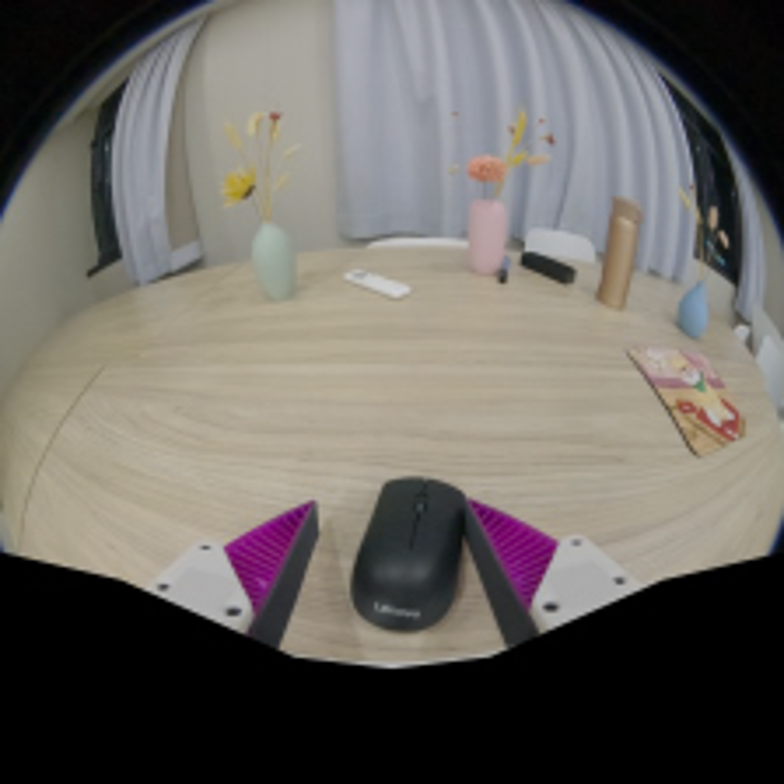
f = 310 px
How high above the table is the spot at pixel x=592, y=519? 0.0 cm.
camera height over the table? 19.6 cm.
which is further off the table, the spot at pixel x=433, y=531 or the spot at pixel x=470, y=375 The spot at pixel x=433, y=531.
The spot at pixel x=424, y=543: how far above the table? 3.2 cm.
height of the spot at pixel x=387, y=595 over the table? 3.1 cm.
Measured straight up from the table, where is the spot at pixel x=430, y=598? 2.9 cm.
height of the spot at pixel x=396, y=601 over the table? 3.1 cm.
